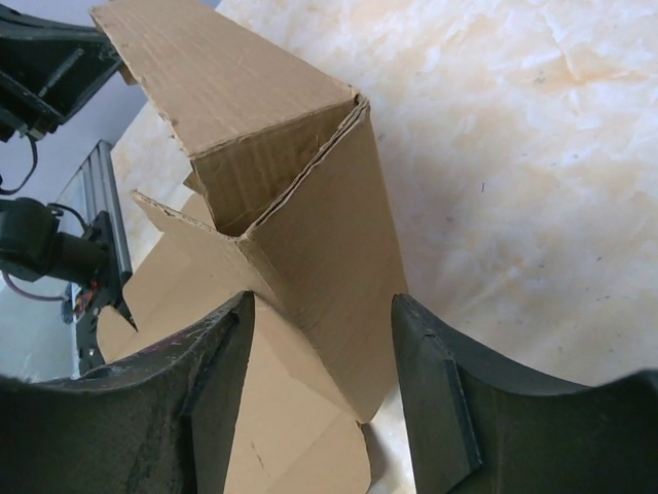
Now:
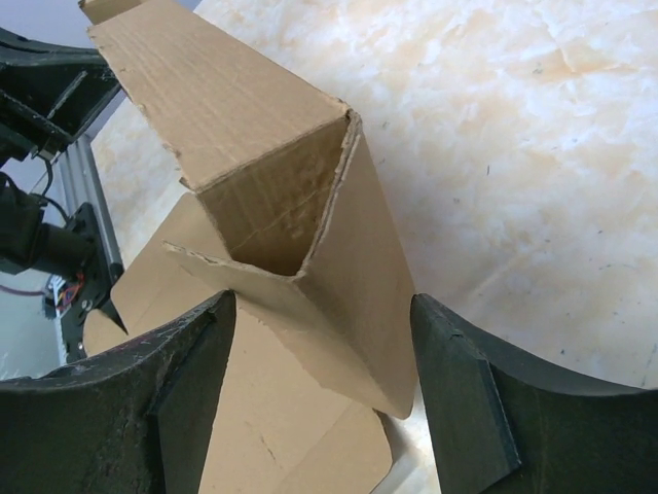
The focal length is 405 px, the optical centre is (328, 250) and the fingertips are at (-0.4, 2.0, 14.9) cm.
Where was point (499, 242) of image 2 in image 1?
[491, 265]
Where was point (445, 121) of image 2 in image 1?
[441, 134]
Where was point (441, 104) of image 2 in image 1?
[438, 115]
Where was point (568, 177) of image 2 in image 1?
[566, 197]
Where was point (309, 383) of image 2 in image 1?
[298, 387]
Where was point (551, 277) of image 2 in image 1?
[544, 306]
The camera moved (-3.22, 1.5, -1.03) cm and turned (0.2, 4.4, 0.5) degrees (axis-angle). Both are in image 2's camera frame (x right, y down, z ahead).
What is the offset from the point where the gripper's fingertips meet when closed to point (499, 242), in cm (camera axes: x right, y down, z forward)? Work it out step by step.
Same point in image 1: (491, 265)
Lens distortion: small
Without the rotation = (491, 265) rotated by (-0.2, -4.4, -0.5) degrees = (456, 265)
Parallax in x = 456 - 499 = -43 px
Pixels from centre = 456 - 328 = 128 px
Depth = (focal length * move right - pixels from centre * move ahead) / parallax = (405 * (-3.22) - 128 * (-1.03)) / (-43) = (-1304.1 - (-131.84)) / (-43) = -1172.26 / (-43) = 27.3 cm
Right of the camera = (x - centre x) * depth / focal length = (499 - 328) * 27.3 / 405 = 11.5 cm
Down from the camera = (y - centre y) * depth / focal length = (242 - 250) * 27.3 / 405 = -0.5 cm
From the fingertips = (right, down, depth) - fingertips = (11.5, -0.5, 27.3) - (-0.4, 2.0, 14.9) = (11.9, -2.5, 12.4) cm
Between the fingers? no
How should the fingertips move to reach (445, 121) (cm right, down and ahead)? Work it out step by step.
Same point in image 1: (441, 134)
Lens distortion: small
Without the rotation = (441, 134) rotated by (-0.2, -4.4, -0.5) degrees = (407, 137)
Parallax in x = 407 - 445 = -38 px
Pixels from centre = 407 - 328 = 79 px
Depth = (focal length * move right - pixels from centre * move ahead) / parallax = (405 * (-3.22) - 79 * (-1.03)) / (-38) = (-1304.1 - (-81.37)) / (-38) = -1222.73 / (-38) = 32.2 cm
Right of the camera = (x - centre x) * depth / focal length = (445 - 328) * 32.2 / 405 = 9.3 cm
Down from the camera = (y - centre y) * depth / focal length = (121 - 250) * 32.2 / 405 = -10.3 cm
From the fingertips = (right, down, depth) - fingertips = (9.3, -10.3, 32.2) - (-0.4, 2.0, 14.9) = (9.7, -12.3, 17.3) cm
Between the fingers? no
